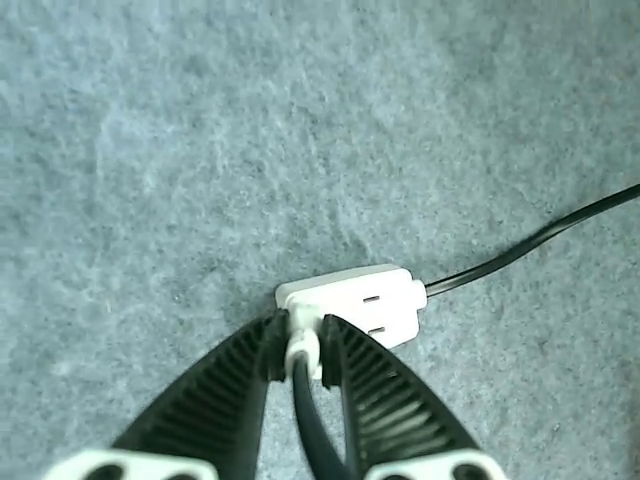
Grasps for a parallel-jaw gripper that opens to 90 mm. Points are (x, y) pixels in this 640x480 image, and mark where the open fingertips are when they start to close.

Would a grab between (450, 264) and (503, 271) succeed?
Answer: No

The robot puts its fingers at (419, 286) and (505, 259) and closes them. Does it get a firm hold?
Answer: No

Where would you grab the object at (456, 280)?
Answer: [[471, 237], [484, 298]]

